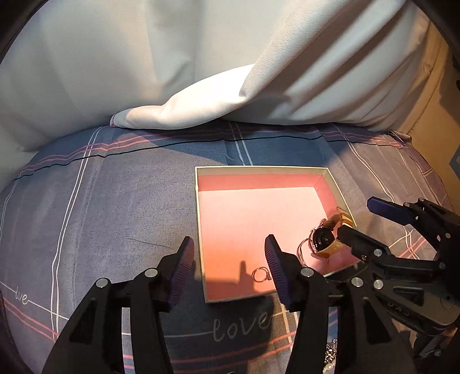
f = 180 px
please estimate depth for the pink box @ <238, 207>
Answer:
23.7 cm
